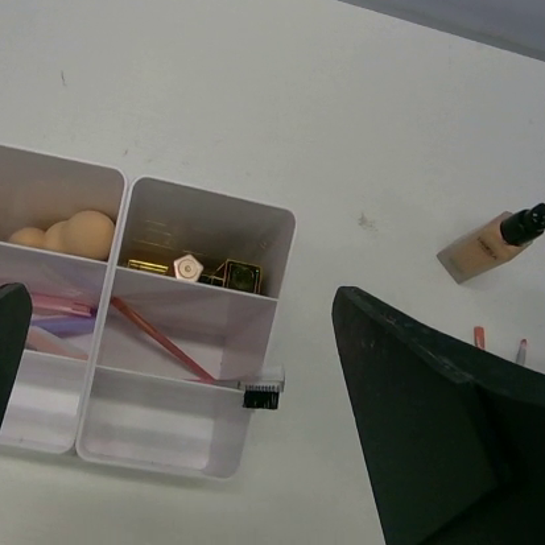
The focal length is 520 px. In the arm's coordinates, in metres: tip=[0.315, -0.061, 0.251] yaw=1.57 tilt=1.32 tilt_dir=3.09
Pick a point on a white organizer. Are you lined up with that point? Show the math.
White organizer: at (209, 213)
Spot straight below the gripper: (134, 383)
Error right in the image ≈ 0.035 m
Error up in the image ≈ 0.093 m
Image right, in the arm's axes = (cos(yaw), sin(yaw)) = (cos(1.57), sin(1.57)) = (0.001, 1.000)
Image up, in the arm's axes = (-sin(yaw), cos(yaw)) = (-1.000, 0.001)
Move = error right * image right + error up * image up = 0.035 * (0.001, 1.000) + 0.093 * (-1.000, 0.001) = (-0.093, 0.035) m
Goal = tip + move = (0.315, -0.061) + (-0.093, 0.035) = (0.222, -0.026) m
Distance to move = sqrt((-0.093)^2 + 0.035^2) = 0.099 m
Lined up (within 0.02 m)? 0.099 >= 0.02, so no
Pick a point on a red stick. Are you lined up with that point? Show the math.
Red stick: at (166, 341)
Spot straight below the gripper: (134, 383)
Error right in the image ≈ 0.023 m
Error up in the image ≈ 0.035 m
Image right, in the arm's axes = (cos(yaw), sin(yaw)) = (cos(1.57), sin(1.57)) = (0.001, 1.000)
Image up, in the arm's axes = (-sin(yaw), cos(yaw)) = (-1.000, 0.001)
Move = error right * image right + error up * image up = 0.023 * (0.001, 1.000) + 0.035 * (-1.000, 0.001) = (-0.035, 0.023) m
Goal = tip + move = (0.315, -0.061) + (-0.035, 0.023) = (0.280, -0.038) m
Distance to move = sqrt((-0.035)^2 + 0.023^2) = 0.042 m
Lined up (within 0.02 m)? 0.042 >= 0.02, so no
